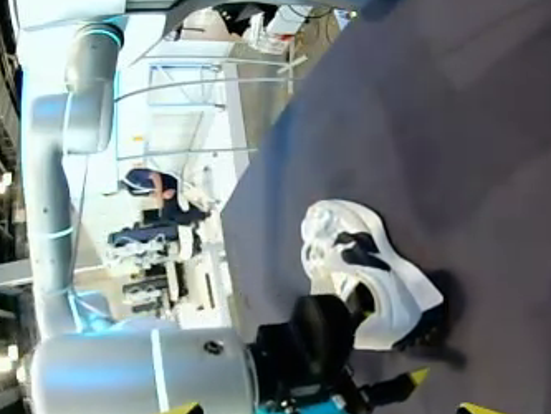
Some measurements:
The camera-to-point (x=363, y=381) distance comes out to 54.0 centimetres.
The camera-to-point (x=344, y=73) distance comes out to 56.5 centimetres.
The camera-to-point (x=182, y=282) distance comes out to 534.4 centimetres.
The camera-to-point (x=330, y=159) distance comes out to 61.9 centimetres.
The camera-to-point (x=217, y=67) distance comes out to 366.1 centimetres.
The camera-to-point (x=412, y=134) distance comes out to 43.0 centimetres.
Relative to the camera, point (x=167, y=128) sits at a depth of 417.0 centimetres.
